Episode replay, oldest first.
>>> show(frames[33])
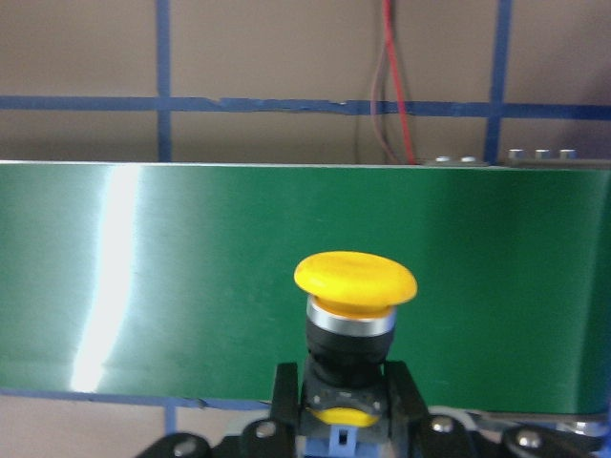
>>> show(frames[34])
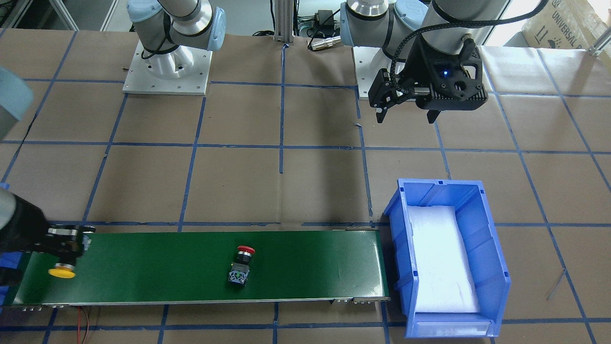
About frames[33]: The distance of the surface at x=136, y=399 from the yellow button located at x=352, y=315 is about 29.5 centimeters.
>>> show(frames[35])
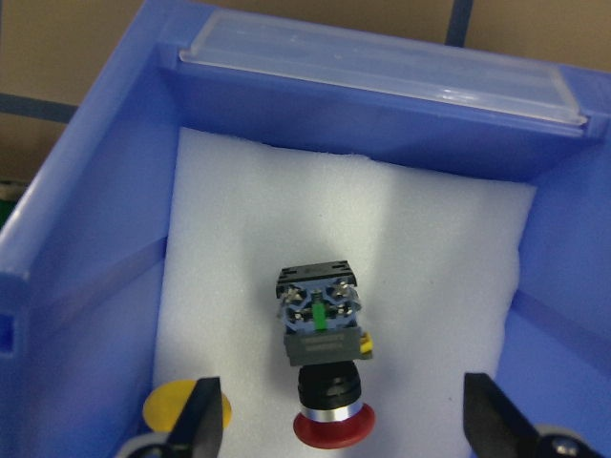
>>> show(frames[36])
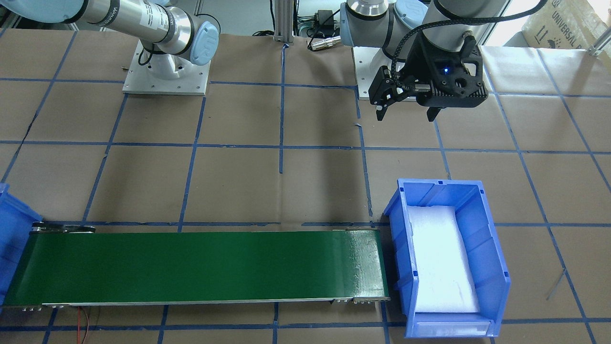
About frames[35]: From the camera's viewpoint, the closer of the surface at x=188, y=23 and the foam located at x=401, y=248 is the surface at x=188, y=23.
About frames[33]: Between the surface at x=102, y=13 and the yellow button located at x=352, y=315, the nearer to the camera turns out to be the yellow button located at x=352, y=315.
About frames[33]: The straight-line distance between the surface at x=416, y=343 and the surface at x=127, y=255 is 18.3 centimeters.
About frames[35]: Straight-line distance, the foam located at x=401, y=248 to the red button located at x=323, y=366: 6.7 centimeters.
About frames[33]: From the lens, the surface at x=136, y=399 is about 36.5 centimeters away.
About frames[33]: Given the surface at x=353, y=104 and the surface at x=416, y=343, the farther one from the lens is the surface at x=353, y=104.
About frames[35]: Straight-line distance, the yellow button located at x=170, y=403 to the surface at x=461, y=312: 14.3 centimeters.
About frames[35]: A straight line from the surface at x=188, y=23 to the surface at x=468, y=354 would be 19.8 centimeters long.
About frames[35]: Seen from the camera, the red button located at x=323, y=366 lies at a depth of 19.1 centimeters.
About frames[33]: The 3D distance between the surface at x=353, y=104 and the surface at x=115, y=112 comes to 17.3 centimeters.
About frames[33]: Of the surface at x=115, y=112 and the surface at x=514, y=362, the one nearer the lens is the surface at x=514, y=362.
